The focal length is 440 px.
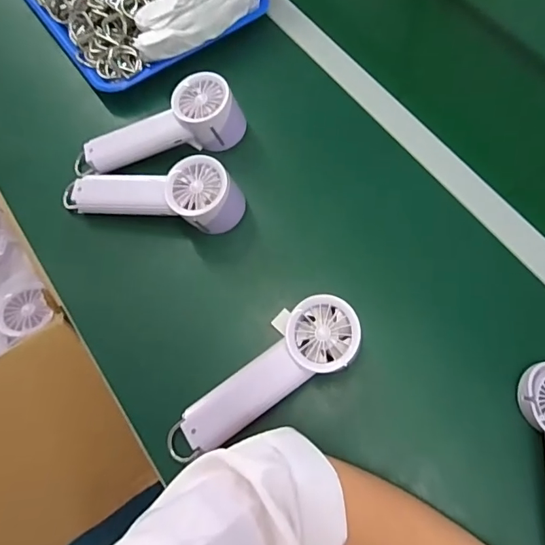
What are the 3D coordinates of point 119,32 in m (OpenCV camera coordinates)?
(-0.184, -0.296, 0.536)

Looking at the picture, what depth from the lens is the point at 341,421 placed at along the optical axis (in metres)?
0.415

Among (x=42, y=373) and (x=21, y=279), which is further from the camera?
(x=21, y=279)

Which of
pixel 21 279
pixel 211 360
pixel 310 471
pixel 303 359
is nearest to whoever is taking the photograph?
pixel 310 471

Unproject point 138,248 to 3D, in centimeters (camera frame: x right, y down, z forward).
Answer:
(-14.0, -3.0, 49.9)

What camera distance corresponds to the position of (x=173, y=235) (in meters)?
0.498

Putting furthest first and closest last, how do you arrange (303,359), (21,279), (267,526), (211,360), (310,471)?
(21,279)
(211,360)
(303,359)
(310,471)
(267,526)

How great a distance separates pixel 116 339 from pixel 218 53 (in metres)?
0.373

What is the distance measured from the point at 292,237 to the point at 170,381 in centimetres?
18.5

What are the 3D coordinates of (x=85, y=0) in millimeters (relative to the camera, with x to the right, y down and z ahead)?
(-228, -339, 544)

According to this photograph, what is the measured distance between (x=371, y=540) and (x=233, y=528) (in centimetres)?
13.3

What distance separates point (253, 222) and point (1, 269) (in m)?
0.308

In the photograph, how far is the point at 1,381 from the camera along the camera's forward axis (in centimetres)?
47.7

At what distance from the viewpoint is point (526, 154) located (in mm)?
582

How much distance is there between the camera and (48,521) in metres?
0.494

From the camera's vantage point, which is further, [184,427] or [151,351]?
[151,351]

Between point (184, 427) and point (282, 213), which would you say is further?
point (282, 213)

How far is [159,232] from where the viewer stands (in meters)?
0.500

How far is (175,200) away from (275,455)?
9.66 inches

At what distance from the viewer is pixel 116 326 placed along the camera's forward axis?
1.566 feet

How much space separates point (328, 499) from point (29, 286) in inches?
16.33

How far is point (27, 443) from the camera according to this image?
19.17 inches

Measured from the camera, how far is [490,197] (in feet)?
1.472
